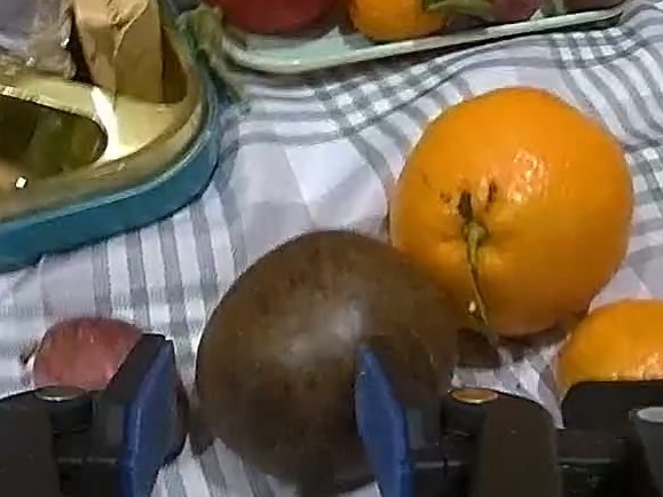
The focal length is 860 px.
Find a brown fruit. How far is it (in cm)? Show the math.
Location: (279, 348)
Edges: (237, 452), (405, 258)
Span in the image = √((405 - 237)² + (452 - 258)²) = 257 px
Physical span ≈ 6.0 cm
Depth = focal length · physical span / span in the image = 860 · 6.0 / 257 = 20.1 cm
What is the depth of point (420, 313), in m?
0.196
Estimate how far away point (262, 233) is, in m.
0.269
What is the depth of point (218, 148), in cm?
28.9
